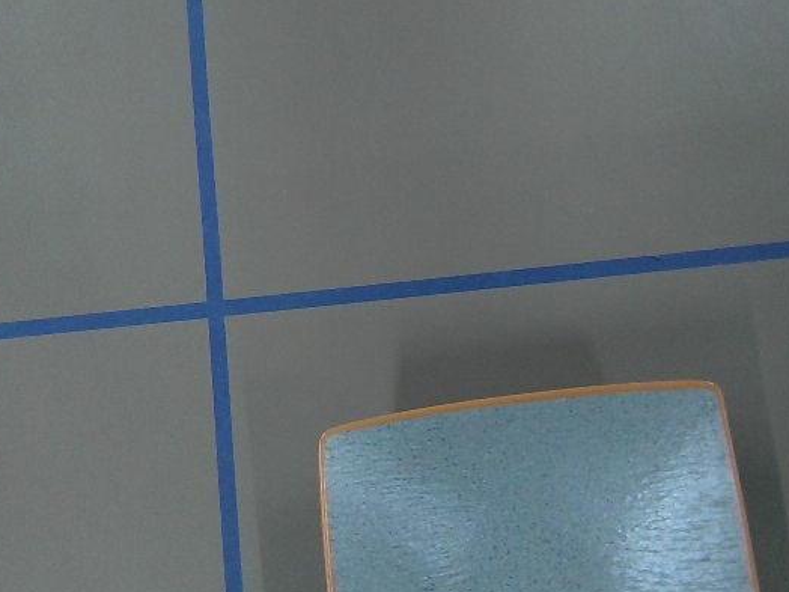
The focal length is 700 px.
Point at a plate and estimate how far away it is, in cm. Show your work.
Location: (538, 520)
Endpoints: (322, 529), (746, 513)
Apparent size = √((746 - 322)² + (529 - 513)²) = 424 px
Actual size ≈ 21.1 cm
Depth = focal length · actual size / apparent size = 700 · 21.1 / 424 = 34.8 cm
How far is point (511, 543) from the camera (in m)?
0.350
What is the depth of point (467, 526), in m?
0.352
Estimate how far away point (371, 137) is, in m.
0.440
